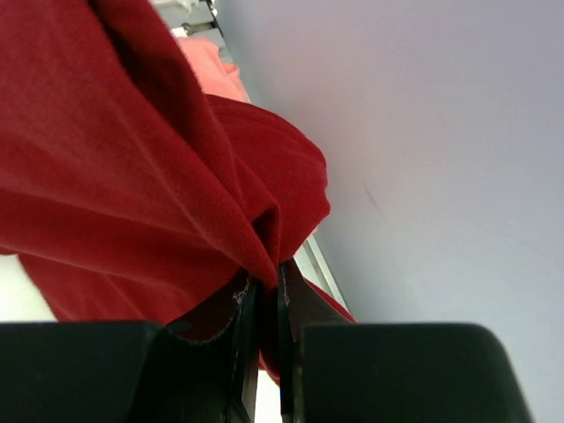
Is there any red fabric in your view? Yes, there is red fabric in view.
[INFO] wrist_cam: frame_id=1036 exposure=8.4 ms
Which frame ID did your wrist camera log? Frame 1036
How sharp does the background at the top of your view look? Slightly blurry
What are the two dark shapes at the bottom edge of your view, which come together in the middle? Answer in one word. Gripper
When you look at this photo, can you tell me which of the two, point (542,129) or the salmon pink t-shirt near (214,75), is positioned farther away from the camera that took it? The salmon pink t-shirt near (214,75)
